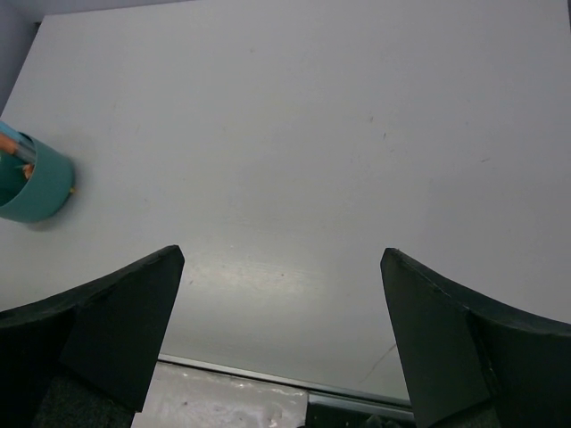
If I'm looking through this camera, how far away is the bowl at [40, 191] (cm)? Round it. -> 58 cm
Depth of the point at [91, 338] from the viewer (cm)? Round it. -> 9 cm
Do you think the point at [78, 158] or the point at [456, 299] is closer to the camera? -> The point at [456, 299]
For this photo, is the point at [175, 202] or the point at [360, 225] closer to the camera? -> The point at [360, 225]
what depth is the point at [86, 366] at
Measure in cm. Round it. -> 8 cm
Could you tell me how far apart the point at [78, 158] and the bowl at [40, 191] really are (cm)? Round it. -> 12 cm
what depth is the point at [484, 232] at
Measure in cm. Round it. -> 47 cm
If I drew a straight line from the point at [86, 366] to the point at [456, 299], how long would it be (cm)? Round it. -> 9 cm
